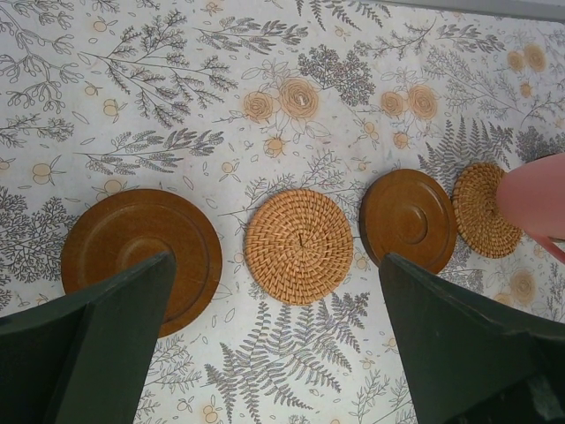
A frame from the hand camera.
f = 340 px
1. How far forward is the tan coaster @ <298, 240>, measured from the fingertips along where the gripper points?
Around 0.092 metres
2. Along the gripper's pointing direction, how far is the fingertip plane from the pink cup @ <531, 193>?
Around 0.128 metres
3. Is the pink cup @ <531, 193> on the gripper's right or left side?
Right
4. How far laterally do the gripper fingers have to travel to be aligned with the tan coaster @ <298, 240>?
0.016 metres to the right
